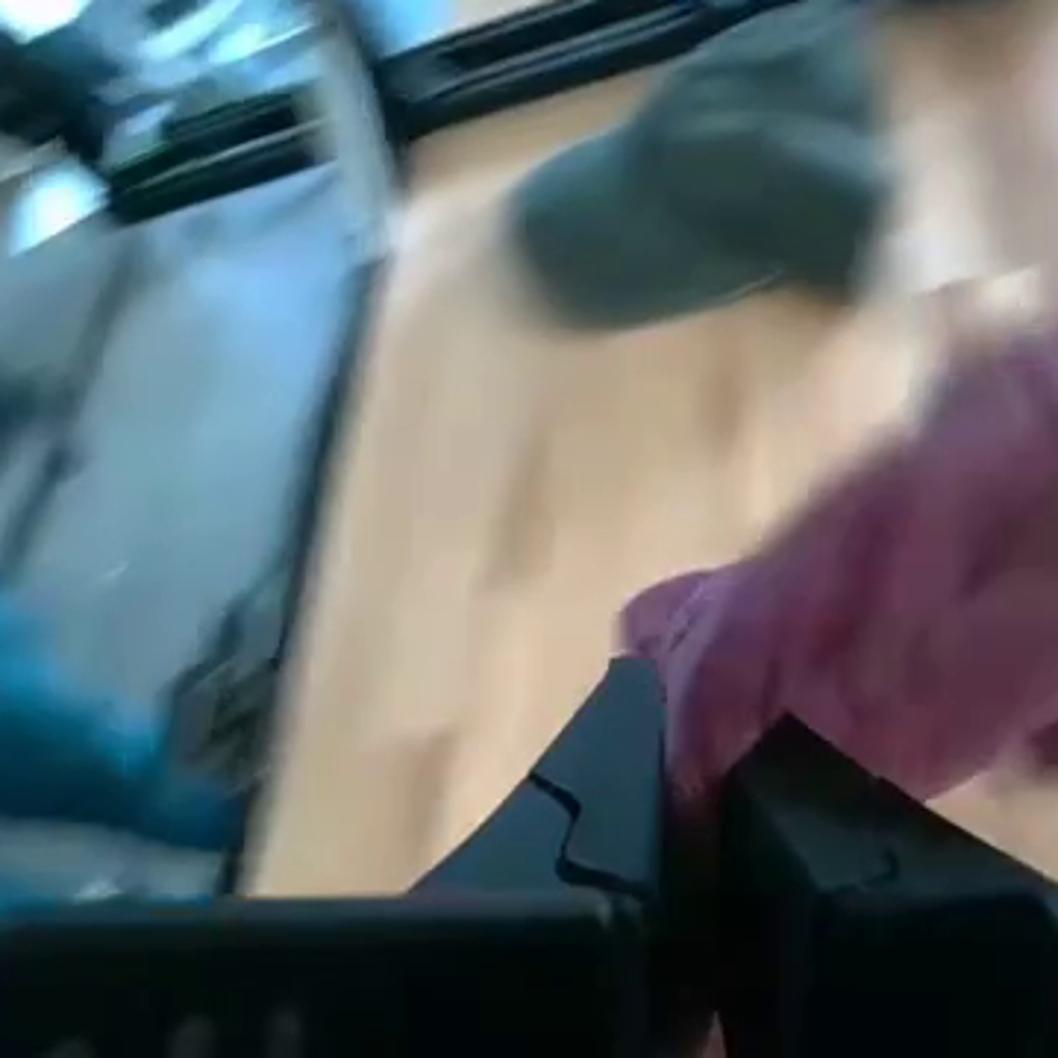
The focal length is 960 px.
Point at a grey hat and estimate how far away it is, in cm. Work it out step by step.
Position in the image: (712, 201)
Opposite edges: (681, 64), (711, 303)
Size in the image = √((711 − 681)² + (303 − 64)²) = 241 px
True size ≈ 12.2 cm
Depth = focal length × true size ÷ size in the image = 960 × 12.2 ÷ 241 = 48.6 cm
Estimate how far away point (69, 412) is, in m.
2.125
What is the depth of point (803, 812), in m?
0.069
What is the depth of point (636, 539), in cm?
44.3
